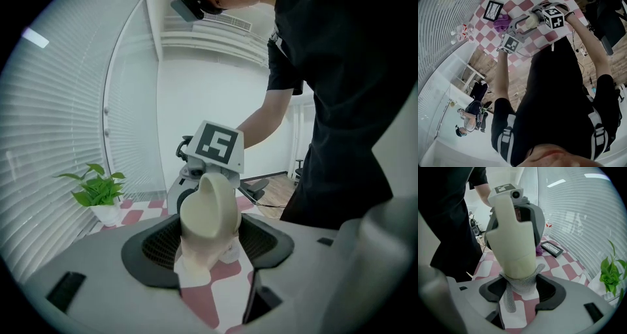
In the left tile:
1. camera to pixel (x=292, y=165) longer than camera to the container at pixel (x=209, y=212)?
Yes
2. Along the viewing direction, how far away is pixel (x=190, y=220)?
9.2cm
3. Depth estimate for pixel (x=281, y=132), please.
204.1cm
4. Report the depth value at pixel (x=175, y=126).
142.9cm
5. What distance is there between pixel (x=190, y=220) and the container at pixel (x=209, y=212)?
2.1cm
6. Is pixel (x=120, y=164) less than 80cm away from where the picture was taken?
Yes
